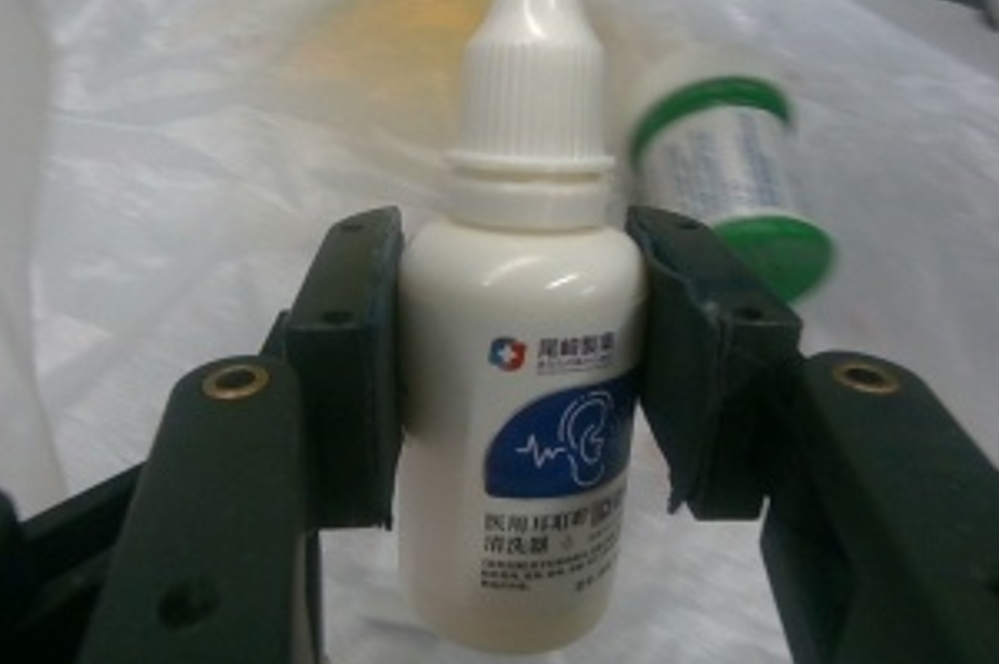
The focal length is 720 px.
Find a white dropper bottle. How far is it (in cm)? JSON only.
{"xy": [519, 290], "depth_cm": 8.9}
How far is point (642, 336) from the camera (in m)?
0.10
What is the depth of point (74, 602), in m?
0.07
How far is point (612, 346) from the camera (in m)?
0.09
